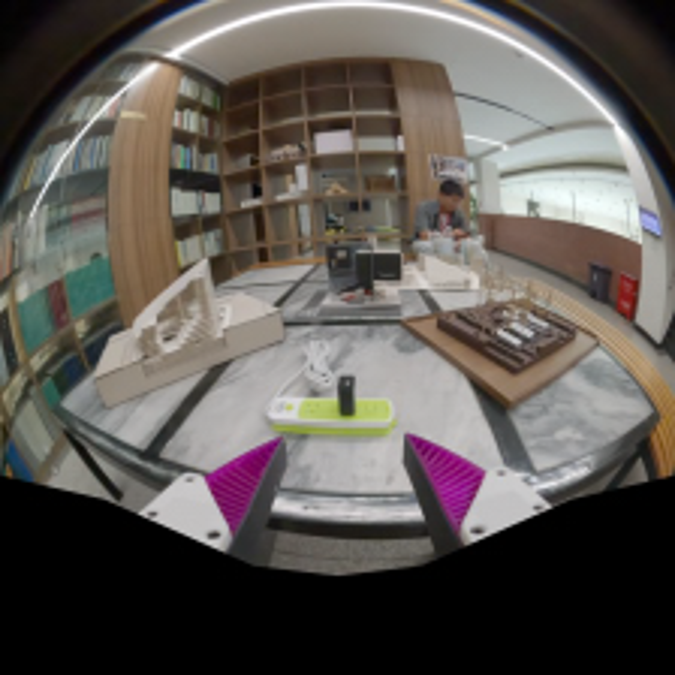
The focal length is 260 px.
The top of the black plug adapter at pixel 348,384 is 8.8 centimetres above the table.
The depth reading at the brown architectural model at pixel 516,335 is 55.3 centimetres.
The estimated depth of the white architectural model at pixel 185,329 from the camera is 58.8 centimetres.
